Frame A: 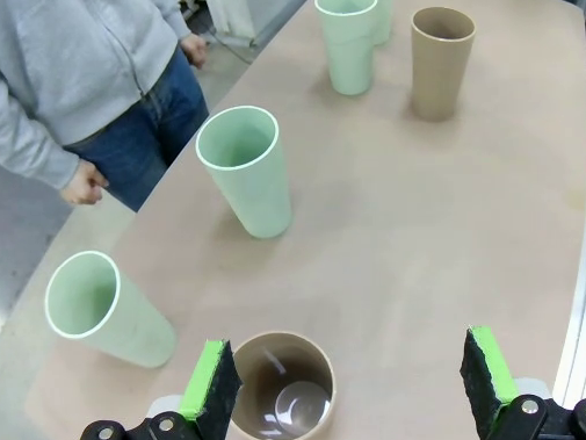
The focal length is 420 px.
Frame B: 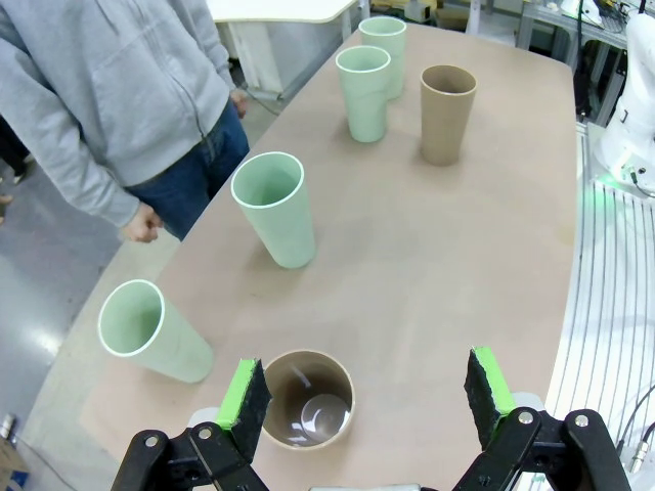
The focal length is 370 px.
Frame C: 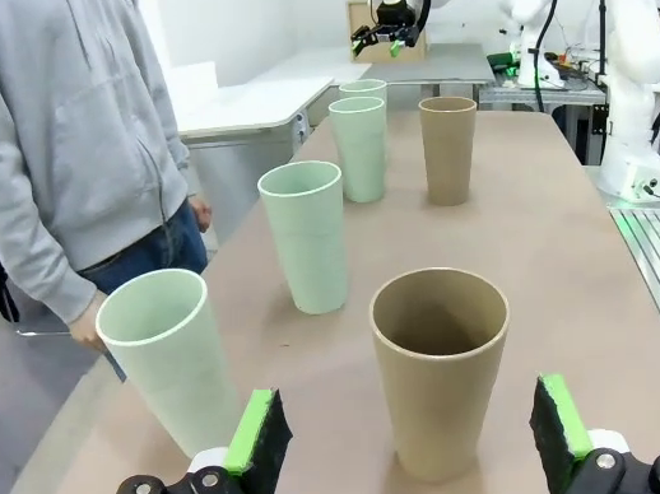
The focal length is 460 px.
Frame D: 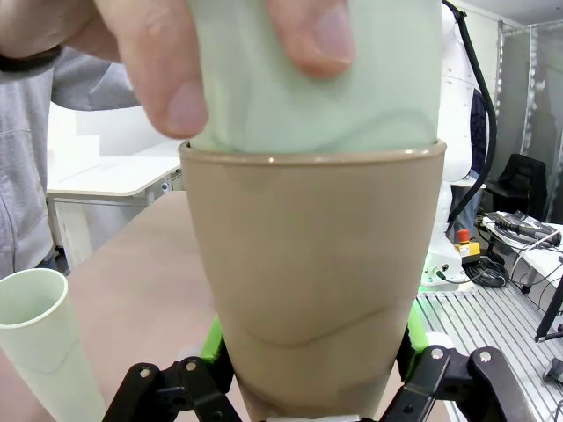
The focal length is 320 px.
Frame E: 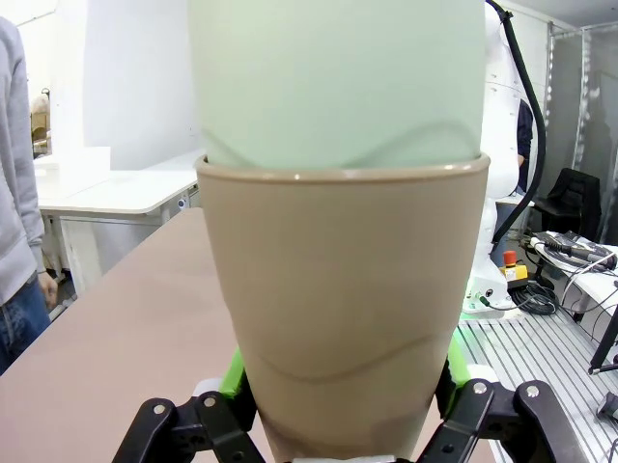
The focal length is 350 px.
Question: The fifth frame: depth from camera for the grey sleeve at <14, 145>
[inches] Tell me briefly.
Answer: Seen from the camera, the grey sleeve at <14, 145> lies at a depth of 19.8 in.

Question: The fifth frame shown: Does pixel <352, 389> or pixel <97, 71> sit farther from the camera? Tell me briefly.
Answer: As for pixel <352, 389> and pixel <97, 71>, the farther away is pixel <97, 71>.

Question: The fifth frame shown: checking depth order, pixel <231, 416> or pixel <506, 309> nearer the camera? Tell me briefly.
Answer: Of pixel <506, 309> and pixel <231, 416>, the one nearer the lens is pixel <231, 416>.

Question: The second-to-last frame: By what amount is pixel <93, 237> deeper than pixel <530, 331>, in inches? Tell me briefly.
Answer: The camera's distance to pixel <93, 237> is greater than its distance to pixel <530, 331> by 50.8 in.

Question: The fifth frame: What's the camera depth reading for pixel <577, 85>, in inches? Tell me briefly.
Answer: Pixel <577, 85> sits 100.1 in from the camera.

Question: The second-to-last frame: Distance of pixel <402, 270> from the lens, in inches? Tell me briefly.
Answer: Pixel <402, 270> sits 3.1 in from the camera.

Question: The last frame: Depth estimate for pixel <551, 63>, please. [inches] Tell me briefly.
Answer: Looking through the camera, pixel <551, 63> is about 114.7 in away.

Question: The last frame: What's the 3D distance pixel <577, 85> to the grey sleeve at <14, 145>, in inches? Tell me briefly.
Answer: A string stretched from pixel <577, 85> to the grey sleeve at <14, 145> would measure 161.5 in.

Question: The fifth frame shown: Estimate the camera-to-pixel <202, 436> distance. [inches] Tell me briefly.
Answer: The estimated depth of pixel <202, 436> from the camera is 3.5 in.

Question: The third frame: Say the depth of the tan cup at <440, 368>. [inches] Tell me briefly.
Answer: In camera coordinates, the tan cup at <440, 368> has a depth of 9.6 in.

